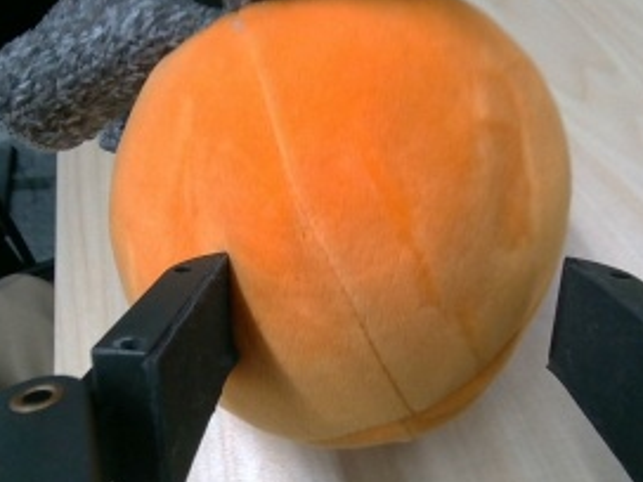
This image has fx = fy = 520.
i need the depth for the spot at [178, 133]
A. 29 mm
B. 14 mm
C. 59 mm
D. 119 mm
D. 119 mm
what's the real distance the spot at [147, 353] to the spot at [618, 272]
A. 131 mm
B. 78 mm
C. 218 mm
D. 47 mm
B. 78 mm
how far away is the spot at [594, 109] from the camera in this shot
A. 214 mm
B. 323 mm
A. 214 mm
